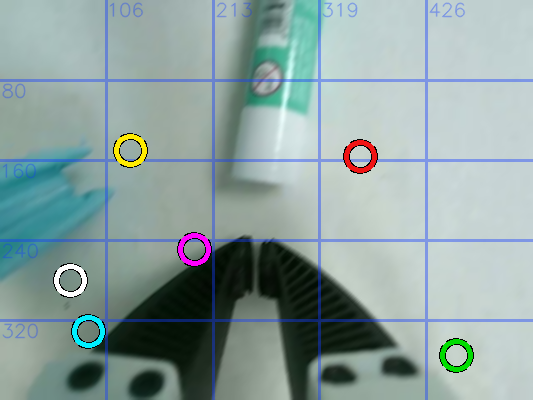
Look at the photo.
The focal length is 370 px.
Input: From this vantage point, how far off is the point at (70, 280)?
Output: Approximately 147 millimetres.
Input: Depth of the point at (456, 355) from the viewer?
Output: The point at (456, 355) sits about 130 millimetres away.
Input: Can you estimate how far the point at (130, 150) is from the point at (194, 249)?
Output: Roughly 46 millimetres.
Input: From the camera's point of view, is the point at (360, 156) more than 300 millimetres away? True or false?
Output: false
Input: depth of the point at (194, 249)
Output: It's 142 millimetres away.
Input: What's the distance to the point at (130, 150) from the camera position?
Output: It's roughly 146 millimetres from the lens.
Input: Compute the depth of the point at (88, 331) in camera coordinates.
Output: Maybe 144 millimetres.
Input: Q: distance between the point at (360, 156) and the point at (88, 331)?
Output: I'd say 123 millimetres.
